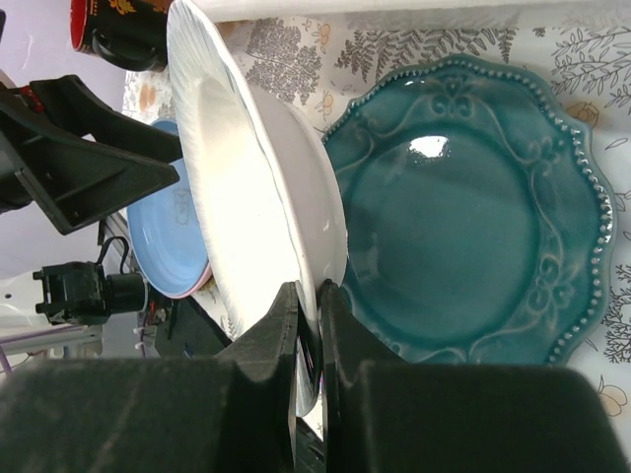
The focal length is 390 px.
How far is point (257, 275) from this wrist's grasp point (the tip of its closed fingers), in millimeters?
73

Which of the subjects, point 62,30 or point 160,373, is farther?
point 62,30

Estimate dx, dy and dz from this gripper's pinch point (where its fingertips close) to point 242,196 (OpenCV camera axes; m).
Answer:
(-0.041, -0.045, 0.074)

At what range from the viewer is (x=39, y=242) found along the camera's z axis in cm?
77.6

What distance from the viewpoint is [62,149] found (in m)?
0.25

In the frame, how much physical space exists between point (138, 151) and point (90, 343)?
2.440 ft

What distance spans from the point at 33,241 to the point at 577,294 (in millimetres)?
908

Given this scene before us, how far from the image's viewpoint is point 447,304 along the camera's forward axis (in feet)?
0.76

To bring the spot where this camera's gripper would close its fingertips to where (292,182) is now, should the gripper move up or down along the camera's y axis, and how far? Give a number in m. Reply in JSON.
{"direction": "up", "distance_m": 0.038}

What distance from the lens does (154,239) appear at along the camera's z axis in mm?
493

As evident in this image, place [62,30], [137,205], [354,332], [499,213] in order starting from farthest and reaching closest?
1. [62,30]
2. [137,205]
3. [499,213]
4. [354,332]

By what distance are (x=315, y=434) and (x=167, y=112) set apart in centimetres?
48.3

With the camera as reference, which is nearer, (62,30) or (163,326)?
(163,326)

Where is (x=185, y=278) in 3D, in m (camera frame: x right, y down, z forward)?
(-0.147, 0.042, 0.438)

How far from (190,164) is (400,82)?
137mm

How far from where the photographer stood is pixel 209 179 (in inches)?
8.99

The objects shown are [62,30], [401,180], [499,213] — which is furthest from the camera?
[62,30]

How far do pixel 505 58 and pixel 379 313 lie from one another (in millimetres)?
173

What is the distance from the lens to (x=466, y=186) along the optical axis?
0.726 ft

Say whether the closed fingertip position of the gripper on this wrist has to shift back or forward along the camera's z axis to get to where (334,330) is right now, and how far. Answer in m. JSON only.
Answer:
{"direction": "back", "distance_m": 0.055}

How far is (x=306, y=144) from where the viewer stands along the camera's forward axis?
0.14m

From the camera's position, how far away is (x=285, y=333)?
0.09 m

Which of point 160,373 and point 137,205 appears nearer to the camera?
point 160,373

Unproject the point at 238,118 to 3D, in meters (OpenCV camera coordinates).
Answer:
(-0.040, -0.063, 0.199)

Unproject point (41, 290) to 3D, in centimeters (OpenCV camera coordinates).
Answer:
(-36.1, 6.5, 50.5)

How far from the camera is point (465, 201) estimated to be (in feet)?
0.73

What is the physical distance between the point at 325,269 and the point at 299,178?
0.03 m
